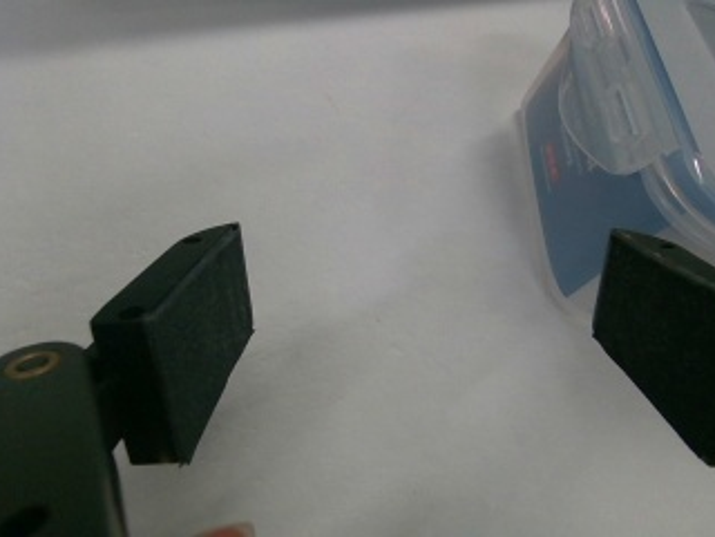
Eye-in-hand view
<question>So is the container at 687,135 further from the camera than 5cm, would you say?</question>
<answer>Yes</answer>
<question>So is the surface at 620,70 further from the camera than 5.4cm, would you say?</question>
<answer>Yes</answer>
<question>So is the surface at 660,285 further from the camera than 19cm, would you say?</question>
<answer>No</answer>
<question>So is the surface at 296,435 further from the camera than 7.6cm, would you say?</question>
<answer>Yes</answer>
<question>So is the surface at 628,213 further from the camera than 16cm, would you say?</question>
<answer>No</answer>
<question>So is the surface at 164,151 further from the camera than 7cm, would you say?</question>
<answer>Yes</answer>
